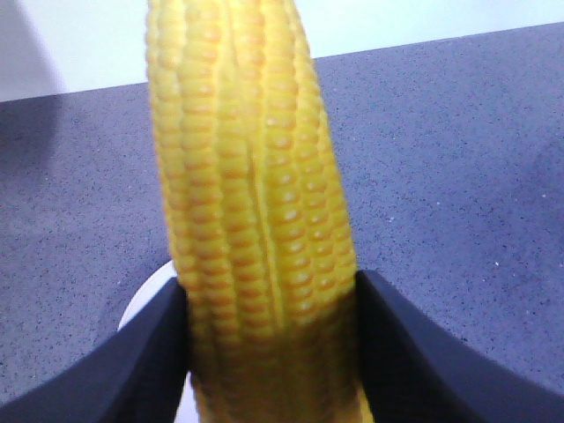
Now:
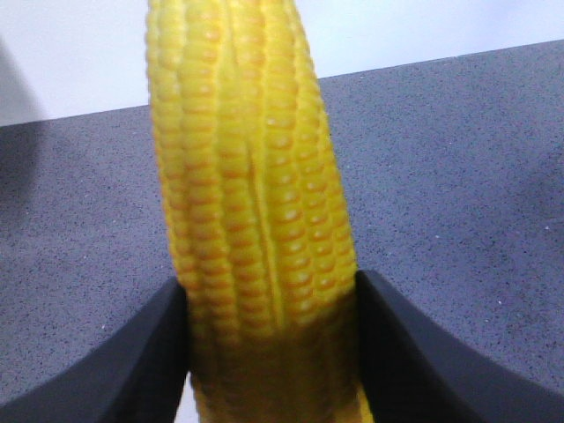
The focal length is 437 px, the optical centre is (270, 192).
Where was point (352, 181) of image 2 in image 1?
[358, 151]
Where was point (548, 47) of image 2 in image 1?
[549, 29]
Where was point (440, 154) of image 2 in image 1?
[442, 127]
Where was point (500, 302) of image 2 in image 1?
[496, 263]
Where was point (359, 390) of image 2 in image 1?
moved
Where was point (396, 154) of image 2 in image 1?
[400, 127]
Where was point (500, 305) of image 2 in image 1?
[497, 265]
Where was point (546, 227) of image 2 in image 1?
[543, 195]
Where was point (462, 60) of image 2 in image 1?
[466, 40]
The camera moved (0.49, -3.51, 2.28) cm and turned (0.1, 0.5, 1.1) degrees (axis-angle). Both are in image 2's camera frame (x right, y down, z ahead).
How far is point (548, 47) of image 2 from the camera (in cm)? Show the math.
In image 1: (549, 29)
Lens distortion: small
Without the rotation = (549, 29) rotated by (-0.1, -0.5, -1.1) degrees = (540, 26)
Parallax in y = 26 - 47 = -21 px
Pixels from centre = 26 - 192 = -166 px
Depth = (focal length * move down - pixels from centre * move ahead) / parallax = (437 * (-3.51) - (-166) * 2.28) / (-21) = (-1533.87 - (-378.48)) / (-21) = -1155.39 / (-21) = 55.0 cm
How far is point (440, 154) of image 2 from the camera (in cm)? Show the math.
In image 1: (442, 127)
Lens distortion: small
Without the rotation = (442, 127) rotated by (-0.1, -0.5, -1.1) degrees = (436, 125)
Parallax in y = 125 - 154 = -29 px
Pixels from centre = 125 - 192 = -67 px
Depth = (focal length * move down - pixels from centre * move ahead) / parallax = (437 * (-3.51) - (-67) * 2.28) / (-29) = (-1533.87 - (-152.76)) / (-29) = -1381.11 / (-29) = 47.6 cm
